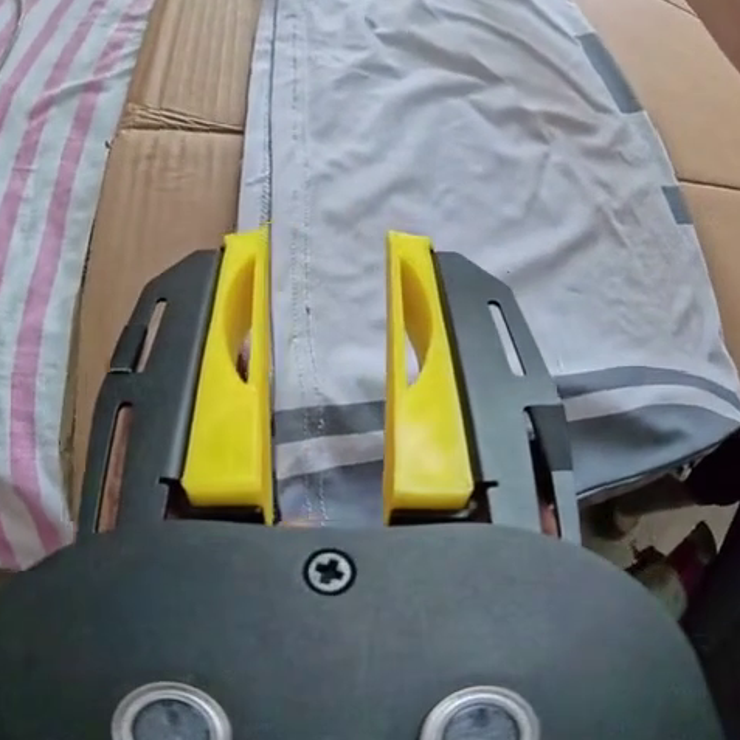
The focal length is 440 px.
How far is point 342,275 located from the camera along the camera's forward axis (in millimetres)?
246

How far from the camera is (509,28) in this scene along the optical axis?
1.190 feet

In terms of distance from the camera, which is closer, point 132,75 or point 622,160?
point 132,75

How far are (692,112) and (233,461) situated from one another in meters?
0.725

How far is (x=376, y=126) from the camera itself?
276 mm

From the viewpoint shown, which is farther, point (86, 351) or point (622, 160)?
point (622, 160)

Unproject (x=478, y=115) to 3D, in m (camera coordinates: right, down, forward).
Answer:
(0.096, -0.201, 0.313)

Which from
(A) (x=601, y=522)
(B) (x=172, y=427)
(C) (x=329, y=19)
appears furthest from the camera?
(A) (x=601, y=522)

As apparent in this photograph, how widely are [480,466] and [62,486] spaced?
229 mm

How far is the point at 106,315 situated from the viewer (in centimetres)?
21.3

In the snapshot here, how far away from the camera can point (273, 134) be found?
0.251 meters

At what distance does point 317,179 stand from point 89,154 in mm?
164

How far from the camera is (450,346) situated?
9.0 centimetres

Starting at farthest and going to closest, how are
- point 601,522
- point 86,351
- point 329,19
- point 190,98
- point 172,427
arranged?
point 601,522, point 329,19, point 190,98, point 86,351, point 172,427

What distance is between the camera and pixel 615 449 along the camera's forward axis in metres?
0.281

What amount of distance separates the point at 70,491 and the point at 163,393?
7.43 inches

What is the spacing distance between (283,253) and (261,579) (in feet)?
0.681

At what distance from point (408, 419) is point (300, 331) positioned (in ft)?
0.521

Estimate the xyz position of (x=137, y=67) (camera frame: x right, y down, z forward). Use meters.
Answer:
(-0.175, -0.217, 0.240)

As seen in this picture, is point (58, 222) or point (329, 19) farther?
point (329, 19)

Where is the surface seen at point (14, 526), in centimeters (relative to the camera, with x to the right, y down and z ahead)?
(-19.8, 10.9, 20.3)

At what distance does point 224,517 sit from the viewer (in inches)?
2.77

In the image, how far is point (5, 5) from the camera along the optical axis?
20.7 centimetres
